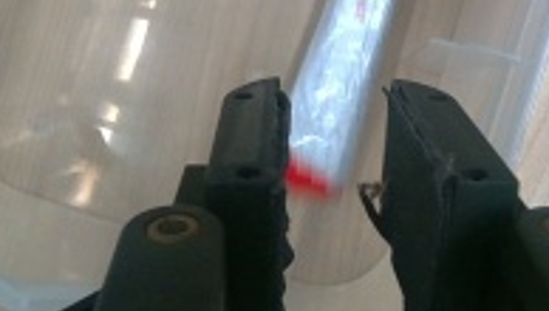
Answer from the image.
* **camera range to the surface at (219, 63) (centimeters):** 24.2
* **camera range to the surface at (176, 156) (centimeters):** 24.8
* **camera range to the surface at (524, 289) (centimeters):** 7.2
